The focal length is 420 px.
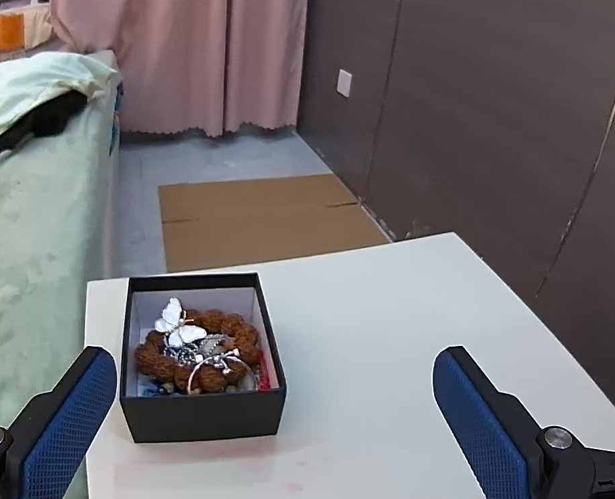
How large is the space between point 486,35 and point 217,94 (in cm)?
113.2

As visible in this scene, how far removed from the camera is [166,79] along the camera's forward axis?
1510mm

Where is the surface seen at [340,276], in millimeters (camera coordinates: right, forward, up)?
(35, 441, -28)

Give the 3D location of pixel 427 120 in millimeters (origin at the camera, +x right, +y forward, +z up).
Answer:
(335, 1072, 350)

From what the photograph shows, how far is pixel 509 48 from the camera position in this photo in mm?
755

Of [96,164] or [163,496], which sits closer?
[163,496]

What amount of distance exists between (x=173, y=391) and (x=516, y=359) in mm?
312

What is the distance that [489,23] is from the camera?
78.5 cm

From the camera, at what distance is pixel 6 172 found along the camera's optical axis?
53.5cm

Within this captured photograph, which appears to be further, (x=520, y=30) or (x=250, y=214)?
(x=250, y=214)

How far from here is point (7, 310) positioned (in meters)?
0.324

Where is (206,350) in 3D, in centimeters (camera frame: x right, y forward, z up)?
(-7.5, 30.2, -7.7)

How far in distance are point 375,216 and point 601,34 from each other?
3.122 ft

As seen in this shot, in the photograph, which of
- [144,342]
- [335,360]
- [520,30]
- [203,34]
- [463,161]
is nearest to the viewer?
[144,342]

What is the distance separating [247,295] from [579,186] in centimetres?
67.3

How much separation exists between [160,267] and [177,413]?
35.58 inches

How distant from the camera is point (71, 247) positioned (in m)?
0.432

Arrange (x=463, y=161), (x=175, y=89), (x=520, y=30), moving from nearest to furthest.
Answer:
1. (x=520, y=30)
2. (x=463, y=161)
3. (x=175, y=89)

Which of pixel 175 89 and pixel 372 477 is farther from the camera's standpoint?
pixel 175 89

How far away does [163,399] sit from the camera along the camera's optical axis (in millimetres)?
228

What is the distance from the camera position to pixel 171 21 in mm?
1365

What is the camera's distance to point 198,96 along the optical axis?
63.68 inches

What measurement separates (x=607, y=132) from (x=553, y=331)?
0.413 m
